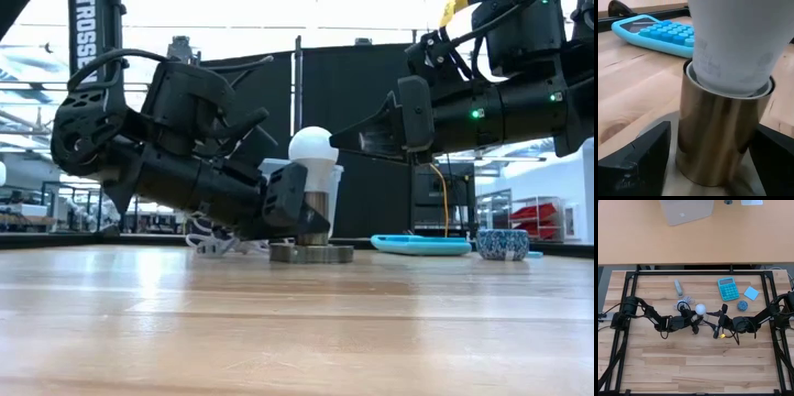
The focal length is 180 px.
- If I drew a straight line from the point at (x=619, y=132) to the brass socket at (x=722, y=136), how long would it be? Answer in centimeters.
- 9.4 centimeters
- Find the distance between the point at (x=673, y=185) and the point at (x=640, y=116). Answer in centimeters.
- 7.1 centimeters
- The brass socket at (x=722, y=136) is how far from the camera? Answer in centimeters.
- 8.2 centimeters
- How far away from the viewer does the point at (x=673, y=185) sit? Answer in centimeters.
- 10.9 centimeters
- how much farther is the point at (x=618, y=23) compared to the point at (x=640, y=116)
Answer in centimeters.
- 12.8 centimeters
- In terms of depth, which comes first from the camera: the point at (x=619, y=132) or the point at (x=732, y=163)?
- the point at (x=732, y=163)
- Range to the point at (x=730, y=138)? Answer in centimeters.
- 8.3 centimeters
